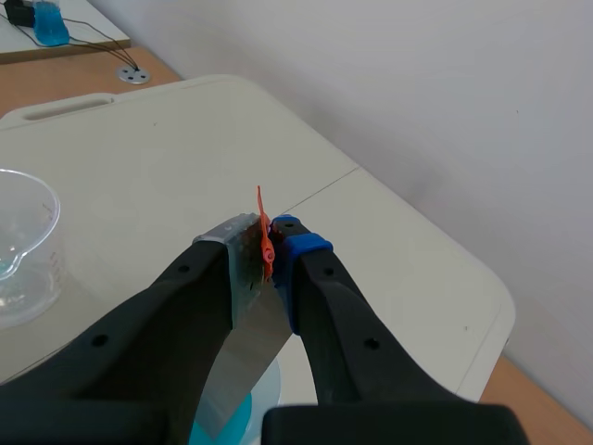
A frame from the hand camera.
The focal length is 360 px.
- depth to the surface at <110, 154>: 41.1 cm
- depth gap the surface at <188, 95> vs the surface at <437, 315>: 11.4 cm
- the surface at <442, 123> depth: 57.8 cm
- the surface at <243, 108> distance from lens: 54.6 cm
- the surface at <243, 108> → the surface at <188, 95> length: 8.0 cm
